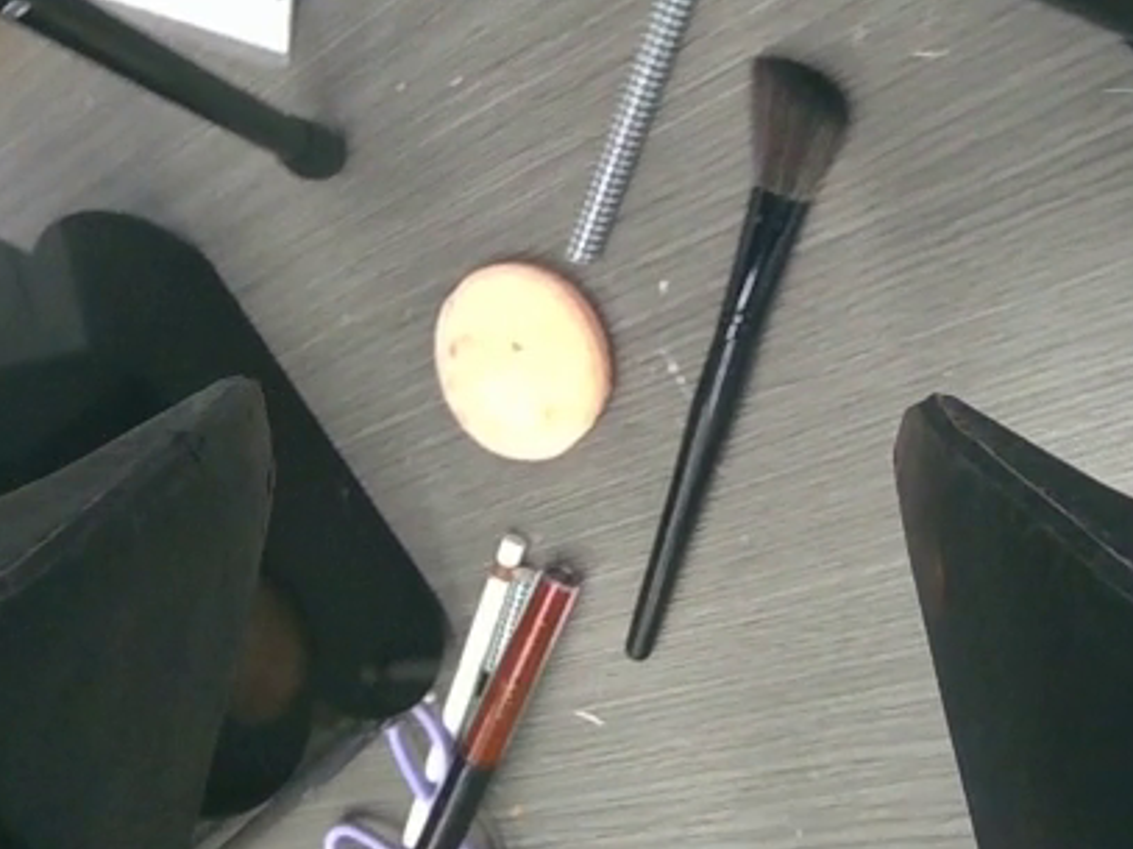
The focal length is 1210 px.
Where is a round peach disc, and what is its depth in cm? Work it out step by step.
Pixel: (524, 349)
Endpoints: (478, 270), (566, 447)
Span in pixels = √((566 - 478)² + (447 - 270)²) = 198 px
True span ≈ 5.8 cm
Depth = focal length × true span / span in pixels = 1210 × 5.8 / 198 = 35.4 cm
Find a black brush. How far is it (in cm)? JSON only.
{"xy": [794, 98], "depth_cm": 30.0}
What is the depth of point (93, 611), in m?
0.098
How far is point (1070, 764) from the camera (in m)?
0.096
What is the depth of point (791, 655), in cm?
33.0
